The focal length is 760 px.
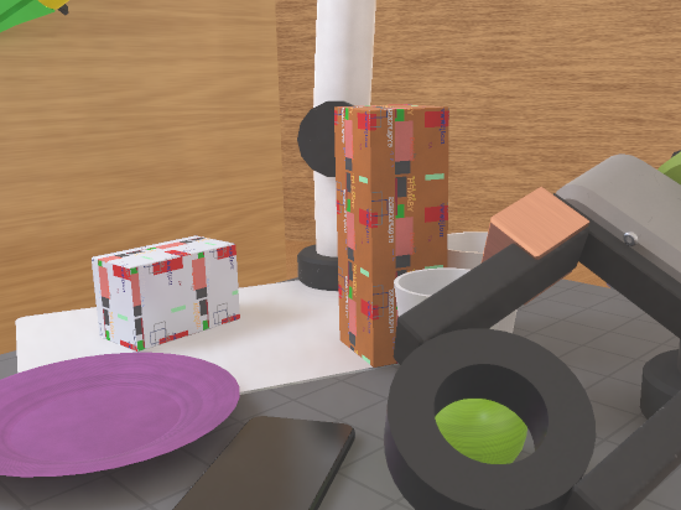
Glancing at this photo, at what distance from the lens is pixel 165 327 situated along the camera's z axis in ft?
2.303

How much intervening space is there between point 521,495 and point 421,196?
43.5cm

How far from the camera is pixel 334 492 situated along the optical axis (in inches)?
17.79

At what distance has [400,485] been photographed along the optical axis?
213 mm

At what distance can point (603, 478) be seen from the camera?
19.6cm

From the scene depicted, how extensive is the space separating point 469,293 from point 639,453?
0.068 meters

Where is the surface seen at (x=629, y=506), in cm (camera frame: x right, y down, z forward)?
(7.7, 6.7, 20.0)

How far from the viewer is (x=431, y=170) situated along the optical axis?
61.4cm

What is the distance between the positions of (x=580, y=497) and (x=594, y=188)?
115 mm

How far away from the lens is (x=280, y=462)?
0.472 m

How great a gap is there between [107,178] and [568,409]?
36.60 inches

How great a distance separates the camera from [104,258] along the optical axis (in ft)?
2.306

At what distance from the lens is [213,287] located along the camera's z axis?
2.418 ft

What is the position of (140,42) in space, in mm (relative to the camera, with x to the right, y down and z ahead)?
(-273, -290, 1049)

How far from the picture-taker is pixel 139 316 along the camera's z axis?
0.680 meters

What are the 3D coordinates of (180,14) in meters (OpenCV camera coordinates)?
(-0.226, -0.340, 1.084)

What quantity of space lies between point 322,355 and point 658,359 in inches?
10.74
